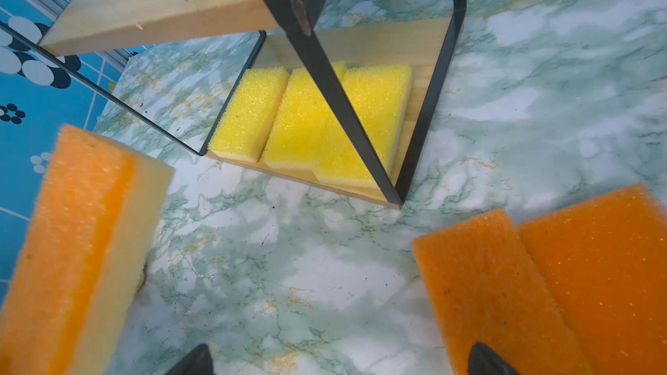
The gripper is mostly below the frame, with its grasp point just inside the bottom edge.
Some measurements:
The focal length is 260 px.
left/right + up/down from the tool axis to the bottom board seen at (370, 43)
In cm, please.

You'd go 3.9 cm right and 10.9 cm up.

what depth is the bottom board seen at (370, 43) at
In cm, please.

It's roughly 30.6 cm from the lens.

